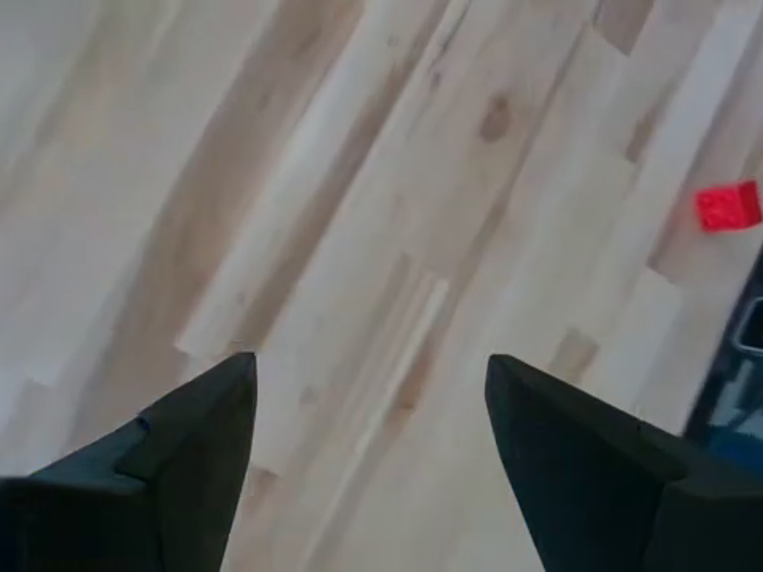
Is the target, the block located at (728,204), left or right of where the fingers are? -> Right
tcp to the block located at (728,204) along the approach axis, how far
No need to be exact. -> 27 cm
